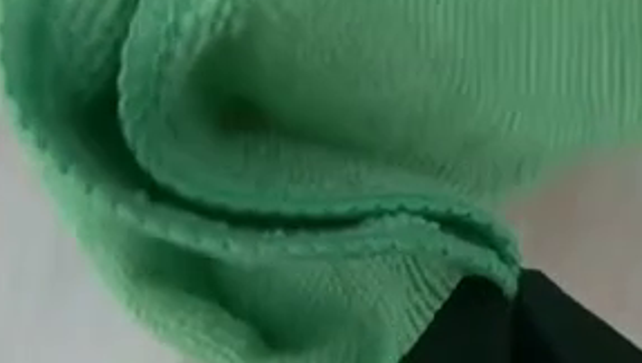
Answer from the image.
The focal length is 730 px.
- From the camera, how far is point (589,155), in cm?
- 15.5cm
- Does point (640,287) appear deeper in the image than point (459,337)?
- Yes
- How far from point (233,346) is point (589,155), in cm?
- 8.5cm
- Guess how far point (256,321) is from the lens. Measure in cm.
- 14.0cm
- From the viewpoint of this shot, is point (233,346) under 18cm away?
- Yes
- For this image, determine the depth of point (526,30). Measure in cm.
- 13.0cm
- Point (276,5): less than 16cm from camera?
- Yes
